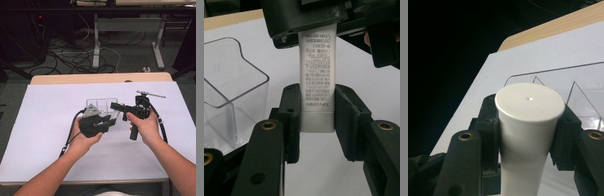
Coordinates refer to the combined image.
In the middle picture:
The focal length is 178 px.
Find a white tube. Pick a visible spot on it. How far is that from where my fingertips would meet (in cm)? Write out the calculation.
Where the fingertips would meet: at (320, 101), depth ≈ 11.2 cm
White tube: at (317, 81), depth ≈ 8.7 cm
Ahead = object depth - fingertip depth = 8.7 - 11.2 = -2.5 cm
Right of the fingertips ≈ -0.4 cm
Down from the fingertips ≈ -1.0 cm
Total distance = sqrt(ahead^2 + right^2 + down^2) = sqrt((-2.5)^2 + (-0.4)^2 + (-1.0)^2) = 2.7 cm
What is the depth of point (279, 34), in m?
0.088
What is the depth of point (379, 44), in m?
0.141
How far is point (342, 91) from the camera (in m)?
0.088
